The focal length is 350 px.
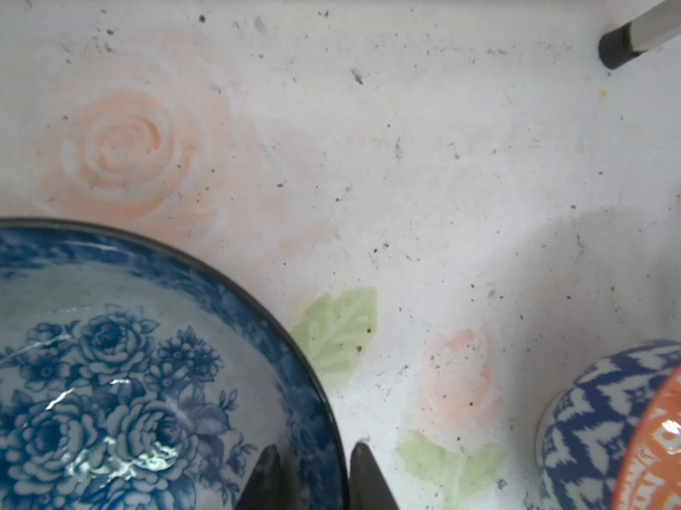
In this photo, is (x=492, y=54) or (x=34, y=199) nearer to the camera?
(x=34, y=199)

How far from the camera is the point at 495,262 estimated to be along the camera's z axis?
16.0cm

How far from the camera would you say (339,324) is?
136 mm

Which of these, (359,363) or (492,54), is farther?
(492,54)

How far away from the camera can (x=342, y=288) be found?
13.7 centimetres

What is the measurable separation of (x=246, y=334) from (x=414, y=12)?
0.139 m

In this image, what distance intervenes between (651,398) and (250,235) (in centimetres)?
13.3

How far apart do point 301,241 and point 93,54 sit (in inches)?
3.44

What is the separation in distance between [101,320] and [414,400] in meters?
0.116

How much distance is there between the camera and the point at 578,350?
0.175 metres

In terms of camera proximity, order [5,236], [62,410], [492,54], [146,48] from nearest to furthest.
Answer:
1. [5,236]
2. [62,410]
3. [146,48]
4. [492,54]

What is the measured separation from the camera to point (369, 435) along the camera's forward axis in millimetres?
140

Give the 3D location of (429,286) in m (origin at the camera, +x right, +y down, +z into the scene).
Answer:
(0.036, 0.012, 0.149)

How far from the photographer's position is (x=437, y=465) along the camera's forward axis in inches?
5.88

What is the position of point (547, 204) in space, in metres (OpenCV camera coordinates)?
(0.094, -0.022, 0.170)

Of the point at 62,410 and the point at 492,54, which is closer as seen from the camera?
the point at 62,410

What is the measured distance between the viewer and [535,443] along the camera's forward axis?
164 mm

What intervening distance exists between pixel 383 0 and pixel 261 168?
81 mm

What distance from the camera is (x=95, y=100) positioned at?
0.362 ft

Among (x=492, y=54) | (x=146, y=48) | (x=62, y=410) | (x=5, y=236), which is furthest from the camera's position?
(x=492, y=54)

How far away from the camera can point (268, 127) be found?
12.9cm

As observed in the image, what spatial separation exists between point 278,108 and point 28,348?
103mm

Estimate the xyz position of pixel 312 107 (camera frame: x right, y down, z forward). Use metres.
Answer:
(-0.011, -0.051, 0.134)
